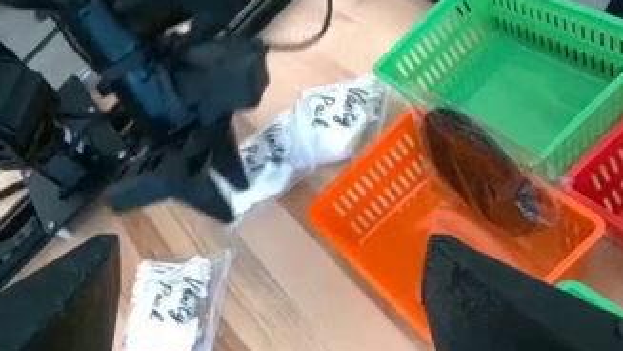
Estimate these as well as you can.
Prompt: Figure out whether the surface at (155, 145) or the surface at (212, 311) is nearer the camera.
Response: The surface at (155, 145).

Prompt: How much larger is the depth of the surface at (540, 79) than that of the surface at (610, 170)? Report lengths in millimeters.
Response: 95 millimetres.

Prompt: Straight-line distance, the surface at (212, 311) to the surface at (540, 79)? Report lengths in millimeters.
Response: 310 millimetres.

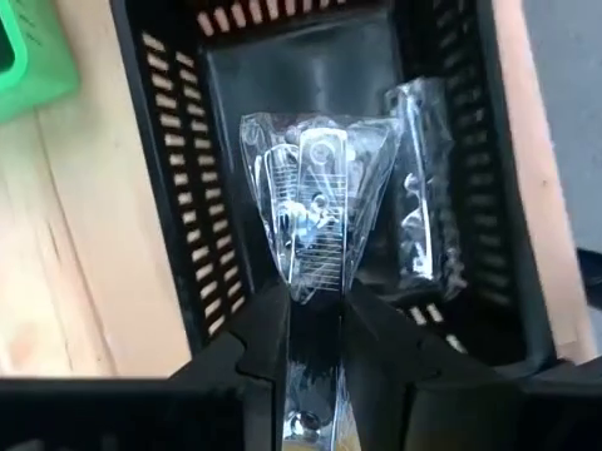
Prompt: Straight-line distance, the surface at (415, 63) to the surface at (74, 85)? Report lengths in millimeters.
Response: 145 millimetres.

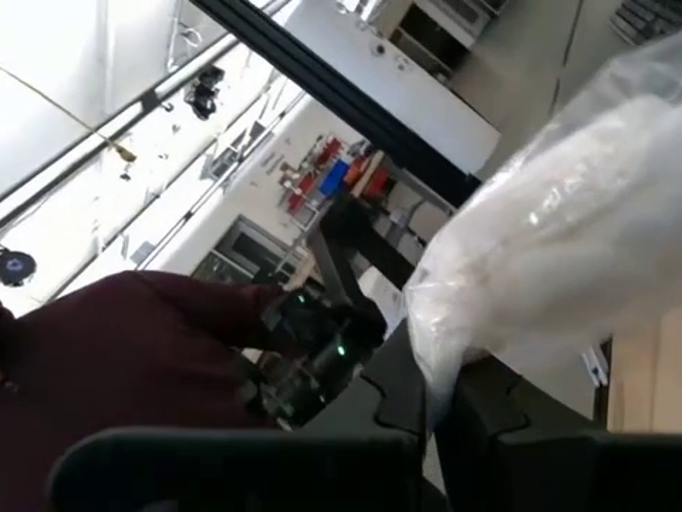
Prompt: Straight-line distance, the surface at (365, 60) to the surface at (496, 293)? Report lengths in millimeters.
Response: 4113 millimetres.

